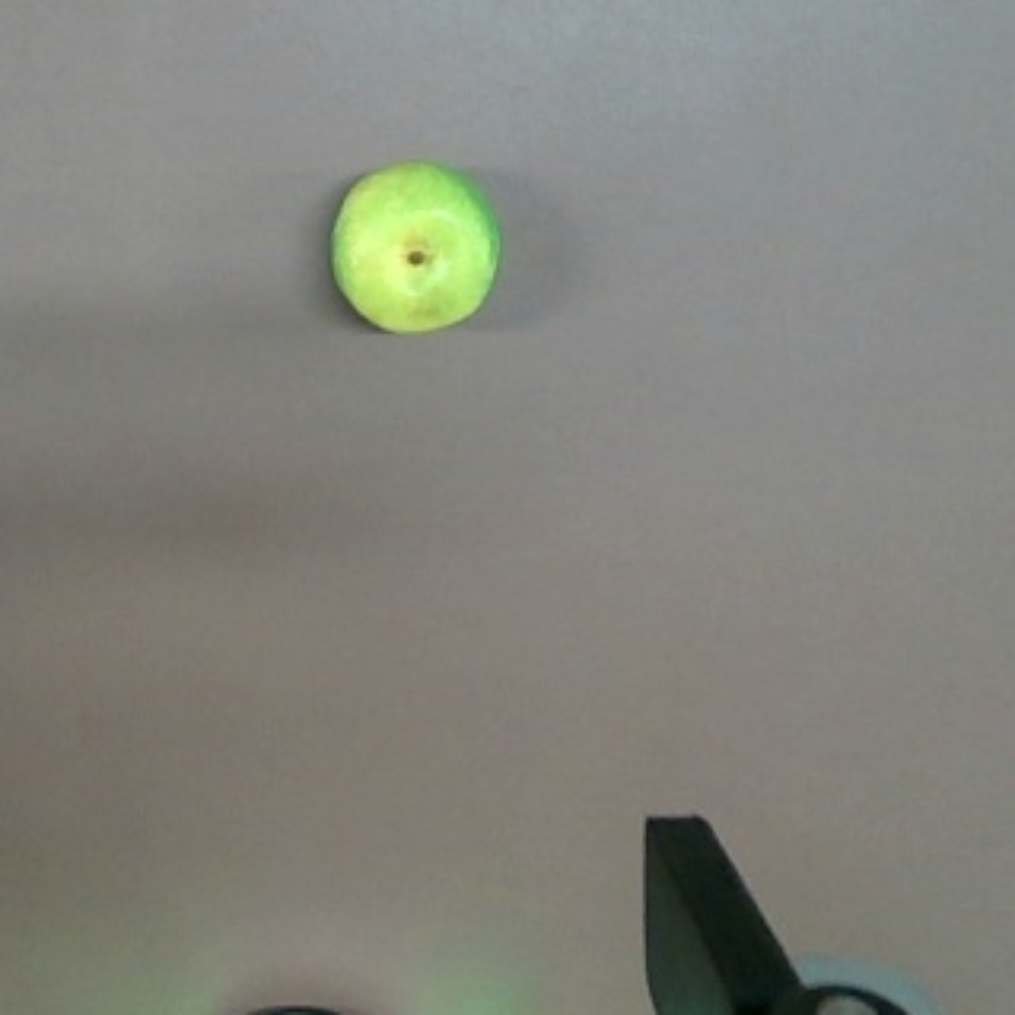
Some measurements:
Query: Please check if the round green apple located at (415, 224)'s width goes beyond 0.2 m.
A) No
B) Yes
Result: A)
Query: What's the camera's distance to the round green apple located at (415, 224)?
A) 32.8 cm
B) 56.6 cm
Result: B)
